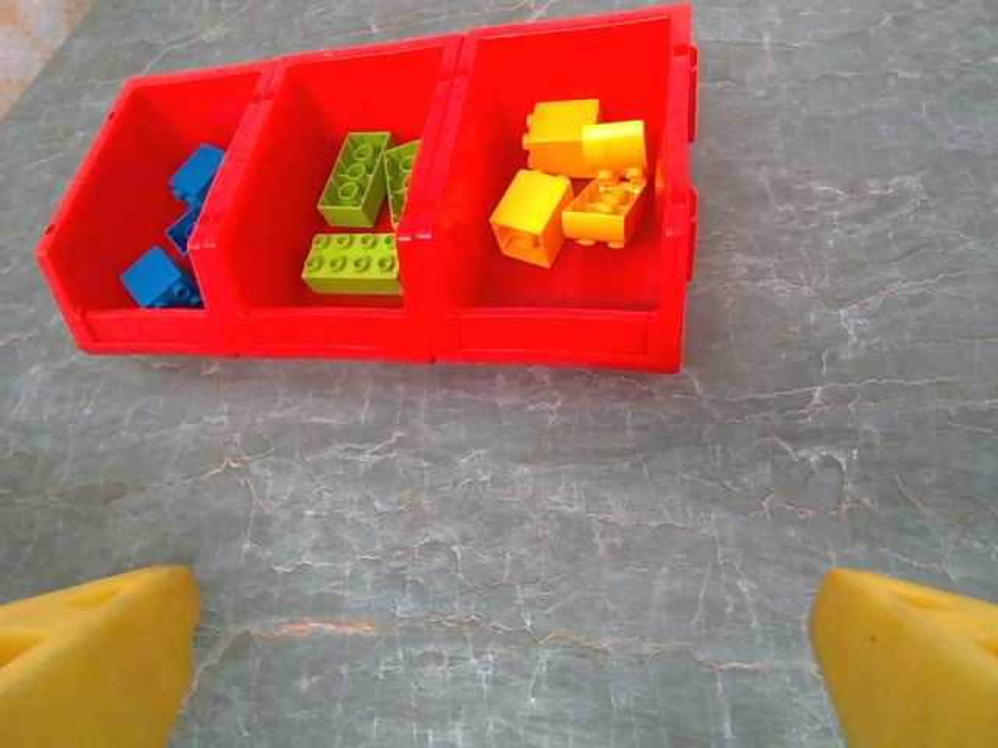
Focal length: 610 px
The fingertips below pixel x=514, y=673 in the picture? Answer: No.
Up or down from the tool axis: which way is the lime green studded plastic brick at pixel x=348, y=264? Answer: You'd move down.
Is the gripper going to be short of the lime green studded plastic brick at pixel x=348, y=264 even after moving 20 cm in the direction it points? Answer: Yes.
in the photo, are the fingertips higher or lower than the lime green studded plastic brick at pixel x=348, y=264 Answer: In the photo, the fingertips appear lower than the lime green studded plastic brick at pixel x=348, y=264.
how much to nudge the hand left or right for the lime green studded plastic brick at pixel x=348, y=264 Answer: Just about 9.3 cm left.
